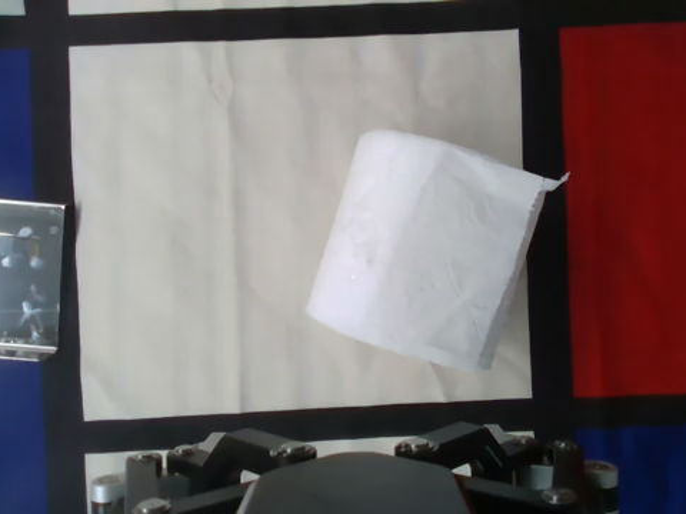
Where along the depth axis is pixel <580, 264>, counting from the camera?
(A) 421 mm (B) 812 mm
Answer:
(A) 421 mm
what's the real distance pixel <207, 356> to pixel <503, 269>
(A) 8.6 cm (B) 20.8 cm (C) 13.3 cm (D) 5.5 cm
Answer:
(B) 20.8 cm
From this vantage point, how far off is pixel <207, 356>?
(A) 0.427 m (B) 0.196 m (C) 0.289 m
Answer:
(A) 0.427 m
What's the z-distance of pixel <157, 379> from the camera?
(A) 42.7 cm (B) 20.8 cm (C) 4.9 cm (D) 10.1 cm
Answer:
(A) 42.7 cm
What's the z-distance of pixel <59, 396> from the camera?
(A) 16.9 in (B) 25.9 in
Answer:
(A) 16.9 in
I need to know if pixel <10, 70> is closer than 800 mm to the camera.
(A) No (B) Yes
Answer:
(B) Yes
